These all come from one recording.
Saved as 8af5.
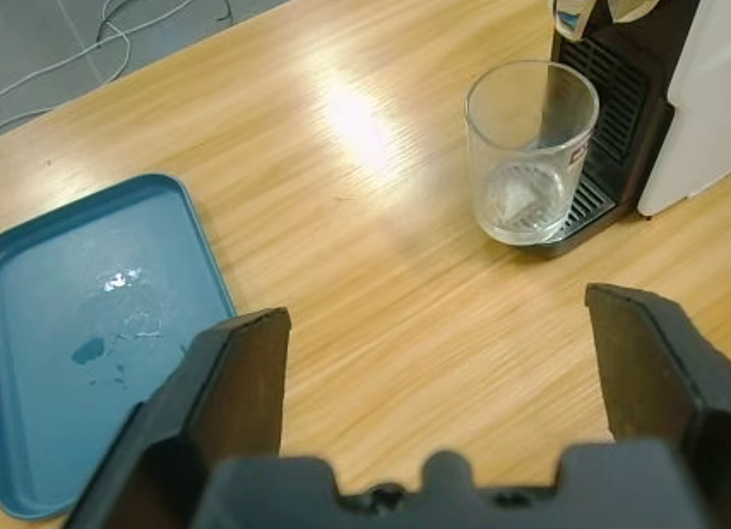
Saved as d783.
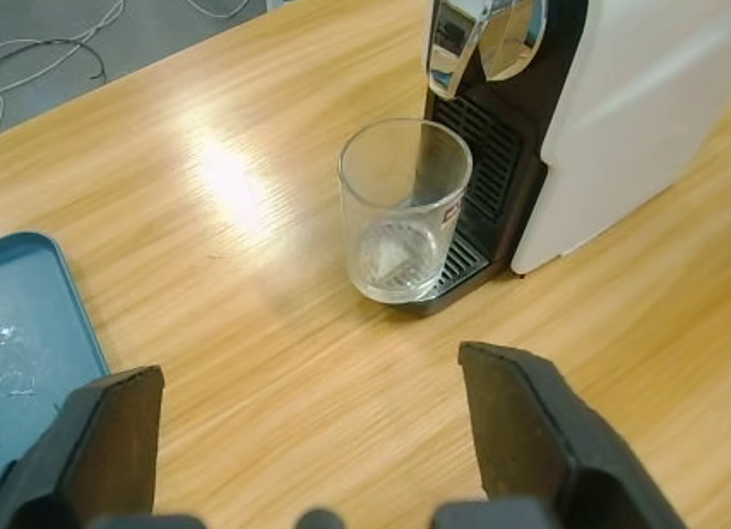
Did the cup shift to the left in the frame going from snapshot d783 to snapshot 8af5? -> No.
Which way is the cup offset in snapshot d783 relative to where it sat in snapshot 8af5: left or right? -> Left.
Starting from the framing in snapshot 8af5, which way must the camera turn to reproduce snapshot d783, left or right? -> Right.
